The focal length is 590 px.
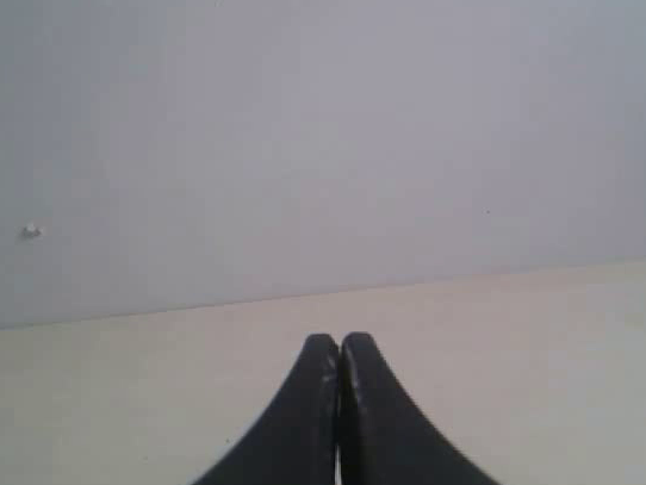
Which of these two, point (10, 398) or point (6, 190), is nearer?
point (10, 398)

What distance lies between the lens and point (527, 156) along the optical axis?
641mm

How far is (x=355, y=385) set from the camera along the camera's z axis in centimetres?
9.5

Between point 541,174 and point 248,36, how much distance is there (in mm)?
352

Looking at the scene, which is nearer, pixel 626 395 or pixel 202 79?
pixel 626 395

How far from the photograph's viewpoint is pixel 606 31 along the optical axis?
0.59 meters

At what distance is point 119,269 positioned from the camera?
71.4cm

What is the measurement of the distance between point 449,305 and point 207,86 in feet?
1.16

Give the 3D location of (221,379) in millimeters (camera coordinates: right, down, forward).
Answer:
(-96, 129, 569)

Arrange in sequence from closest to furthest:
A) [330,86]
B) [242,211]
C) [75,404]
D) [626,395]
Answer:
[626,395] → [75,404] → [330,86] → [242,211]

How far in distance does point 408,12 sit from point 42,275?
20.53 inches

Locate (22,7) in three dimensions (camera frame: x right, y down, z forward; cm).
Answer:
(-30.9, -24.2, 60.6)

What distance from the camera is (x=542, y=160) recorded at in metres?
0.64

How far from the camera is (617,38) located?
1.942 feet

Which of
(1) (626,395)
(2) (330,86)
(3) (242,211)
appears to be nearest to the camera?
(1) (626,395)

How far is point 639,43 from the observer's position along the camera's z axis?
592 millimetres

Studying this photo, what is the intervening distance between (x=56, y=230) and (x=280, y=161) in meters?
0.28

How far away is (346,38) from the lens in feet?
1.98

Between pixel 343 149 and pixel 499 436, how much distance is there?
1.110ft

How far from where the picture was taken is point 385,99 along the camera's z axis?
0.62 m

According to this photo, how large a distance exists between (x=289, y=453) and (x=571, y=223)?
658 mm

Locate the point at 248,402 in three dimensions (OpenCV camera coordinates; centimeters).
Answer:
(-6.5, 14.0, 52.8)

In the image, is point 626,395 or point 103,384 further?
point 103,384
